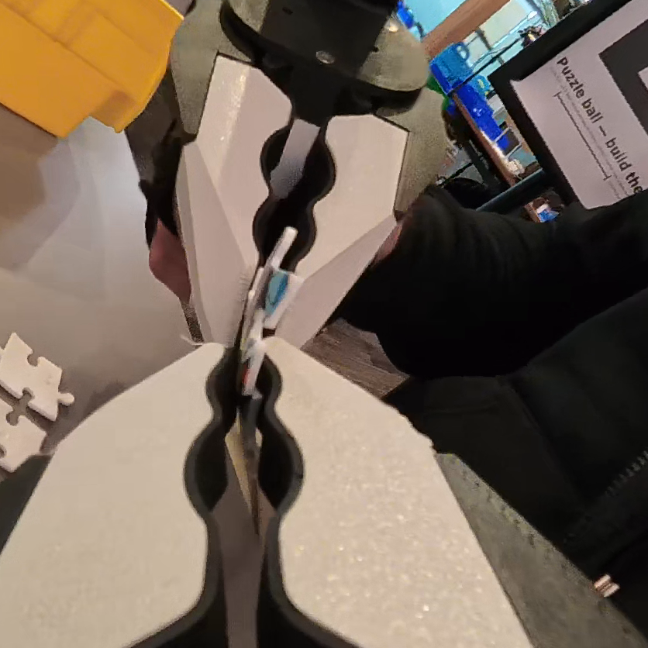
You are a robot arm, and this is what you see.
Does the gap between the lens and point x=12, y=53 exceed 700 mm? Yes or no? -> No.
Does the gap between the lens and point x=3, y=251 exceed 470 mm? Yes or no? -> No.
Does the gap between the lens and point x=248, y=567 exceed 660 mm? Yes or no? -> No.
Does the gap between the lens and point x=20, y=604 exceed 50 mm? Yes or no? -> Yes.
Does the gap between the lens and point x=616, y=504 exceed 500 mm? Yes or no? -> No.
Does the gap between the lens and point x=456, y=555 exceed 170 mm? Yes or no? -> No.
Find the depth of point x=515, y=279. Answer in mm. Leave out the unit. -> 411
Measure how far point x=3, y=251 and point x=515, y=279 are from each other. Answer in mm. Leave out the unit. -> 295
